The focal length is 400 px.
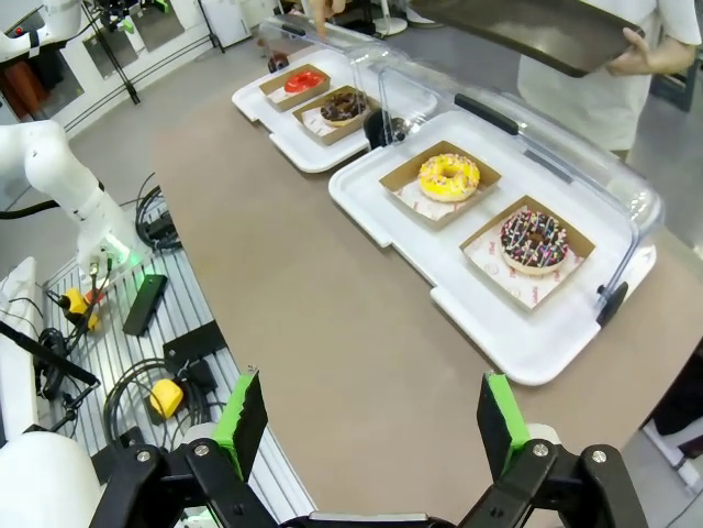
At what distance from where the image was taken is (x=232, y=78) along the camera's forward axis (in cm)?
303.7

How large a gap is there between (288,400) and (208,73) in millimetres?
3695

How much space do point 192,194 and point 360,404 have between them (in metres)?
0.544

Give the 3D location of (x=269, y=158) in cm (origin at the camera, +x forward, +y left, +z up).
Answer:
(75.8, 16.5, 22.3)

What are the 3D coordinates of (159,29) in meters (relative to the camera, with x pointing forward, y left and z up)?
(3.256, 2.002, 2.513)

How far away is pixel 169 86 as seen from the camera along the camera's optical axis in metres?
3.350

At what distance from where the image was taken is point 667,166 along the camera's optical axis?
1613 millimetres

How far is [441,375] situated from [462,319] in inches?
2.79

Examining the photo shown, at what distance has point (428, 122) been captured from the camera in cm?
68.1

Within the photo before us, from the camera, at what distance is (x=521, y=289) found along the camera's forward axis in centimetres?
48.1

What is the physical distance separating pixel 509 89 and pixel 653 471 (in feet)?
7.262

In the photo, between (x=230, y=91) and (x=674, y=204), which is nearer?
(x=230, y=91)

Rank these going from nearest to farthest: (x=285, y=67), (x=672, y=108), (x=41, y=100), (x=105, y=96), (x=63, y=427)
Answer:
(x=63, y=427) < (x=285, y=67) < (x=672, y=108) < (x=41, y=100) < (x=105, y=96)

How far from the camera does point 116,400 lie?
25.78 inches

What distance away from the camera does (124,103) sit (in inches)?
136.49

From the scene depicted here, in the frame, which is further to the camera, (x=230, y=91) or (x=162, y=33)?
(x=162, y=33)

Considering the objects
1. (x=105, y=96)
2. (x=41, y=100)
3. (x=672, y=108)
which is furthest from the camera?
(x=105, y=96)

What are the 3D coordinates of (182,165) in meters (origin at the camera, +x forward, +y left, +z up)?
(0.824, 0.383, 0.239)

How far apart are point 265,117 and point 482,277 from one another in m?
0.619

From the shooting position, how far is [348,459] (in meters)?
0.416

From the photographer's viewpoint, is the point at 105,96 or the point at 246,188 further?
the point at 105,96

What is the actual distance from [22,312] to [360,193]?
3.077ft

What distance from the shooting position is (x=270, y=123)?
2.651ft
